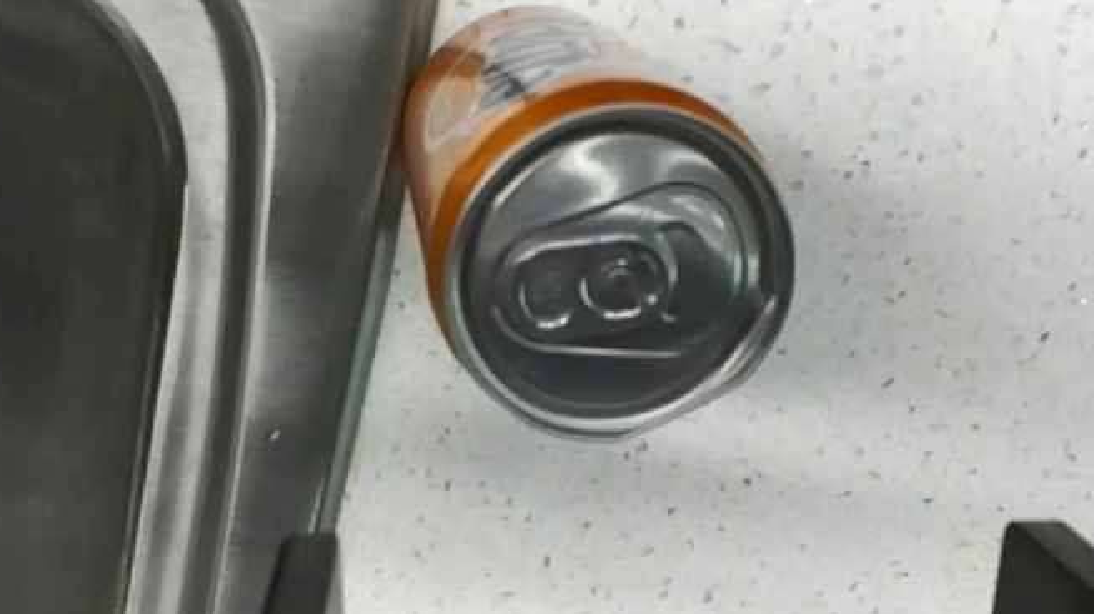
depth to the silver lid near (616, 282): 18.6 centimeters
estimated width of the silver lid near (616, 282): 5.2 centimeters
